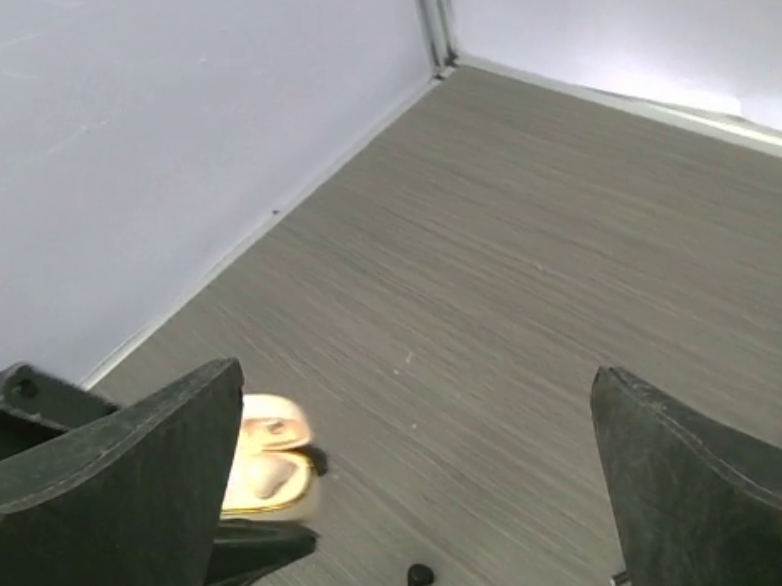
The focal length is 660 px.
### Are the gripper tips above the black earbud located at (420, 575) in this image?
yes

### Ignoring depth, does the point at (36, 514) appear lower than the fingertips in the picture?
yes

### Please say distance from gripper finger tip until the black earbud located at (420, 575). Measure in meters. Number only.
0.337

